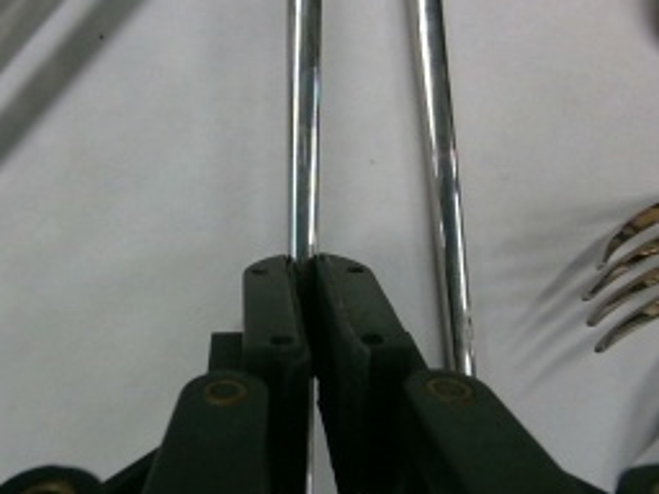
camera to the metal chopstick seen at 302,109 distance pls
Measure in cm. Looks like 12.0 centimetres.
Estimate the real-world distance between the spot at 647,389 and the metal chopstick seen at 302,109. Measure in cm. My estimate is 9.8 centimetres.
the depth at the spot at 217,245 in cm? I'd say 11.8 centimetres.
how far away is the spot at 593,248 from the camera in this shot
Measure in cm. Maybe 12.9 centimetres.
How far does the spot at 639,322 lie from the point of view of this shot in cm? 12.6 centimetres from the camera.
How far back from the lens is the spot at 647,389 in cm? It's roughly 13.2 centimetres from the lens.
